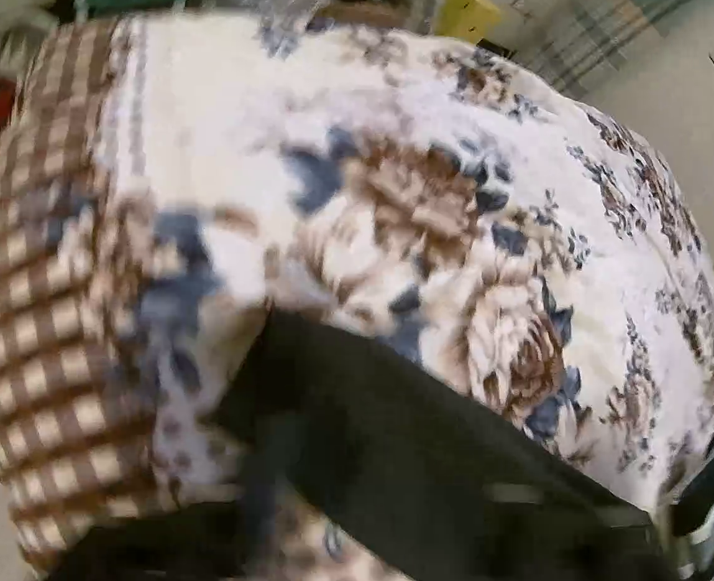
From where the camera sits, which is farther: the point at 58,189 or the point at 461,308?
the point at 461,308

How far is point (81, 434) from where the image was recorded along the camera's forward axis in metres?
0.149

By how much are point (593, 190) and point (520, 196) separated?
0.782ft

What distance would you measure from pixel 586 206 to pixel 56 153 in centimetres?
60.2

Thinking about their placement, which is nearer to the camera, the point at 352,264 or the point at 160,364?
the point at 160,364

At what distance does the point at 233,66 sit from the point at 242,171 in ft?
0.433

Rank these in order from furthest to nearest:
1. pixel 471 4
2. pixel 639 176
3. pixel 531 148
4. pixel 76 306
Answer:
pixel 471 4 → pixel 639 176 → pixel 531 148 → pixel 76 306

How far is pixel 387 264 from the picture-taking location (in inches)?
10.55

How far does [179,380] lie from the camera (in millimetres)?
184

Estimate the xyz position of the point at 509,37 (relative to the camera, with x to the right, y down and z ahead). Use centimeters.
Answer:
(70.0, -118.7, 136.3)

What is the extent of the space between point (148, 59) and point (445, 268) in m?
0.316

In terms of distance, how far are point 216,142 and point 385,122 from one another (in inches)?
6.23

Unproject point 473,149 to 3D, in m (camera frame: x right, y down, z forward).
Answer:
(0.123, -0.151, 0.371)

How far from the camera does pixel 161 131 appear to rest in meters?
0.227

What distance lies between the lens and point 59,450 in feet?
0.460

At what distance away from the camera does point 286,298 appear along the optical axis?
0.745ft

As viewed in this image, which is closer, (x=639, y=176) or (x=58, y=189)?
(x=58, y=189)

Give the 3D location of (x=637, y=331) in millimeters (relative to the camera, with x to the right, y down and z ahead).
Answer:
(416, 51, 446)

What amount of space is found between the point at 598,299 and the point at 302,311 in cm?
37.5

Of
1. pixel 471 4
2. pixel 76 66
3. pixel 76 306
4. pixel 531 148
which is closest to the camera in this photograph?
pixel 76 306

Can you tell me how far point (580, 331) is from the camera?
14.27 inches

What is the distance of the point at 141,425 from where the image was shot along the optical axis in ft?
0.547

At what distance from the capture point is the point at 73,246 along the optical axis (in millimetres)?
177
